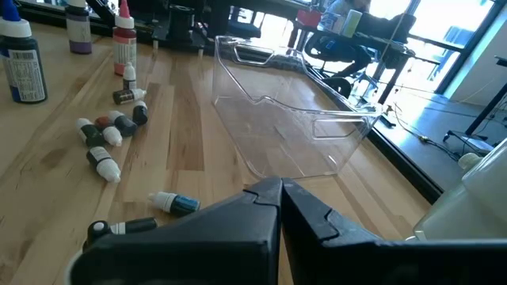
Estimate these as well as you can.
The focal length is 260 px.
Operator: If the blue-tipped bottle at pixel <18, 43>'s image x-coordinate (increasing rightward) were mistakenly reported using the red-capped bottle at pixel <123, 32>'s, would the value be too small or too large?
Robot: too large
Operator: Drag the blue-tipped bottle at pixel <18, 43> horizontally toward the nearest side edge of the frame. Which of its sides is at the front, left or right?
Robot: left
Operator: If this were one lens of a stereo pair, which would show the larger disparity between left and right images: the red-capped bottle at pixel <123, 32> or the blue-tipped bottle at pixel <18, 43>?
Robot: the blue-tipped bottle
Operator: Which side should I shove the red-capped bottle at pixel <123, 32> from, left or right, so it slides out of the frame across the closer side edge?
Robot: right
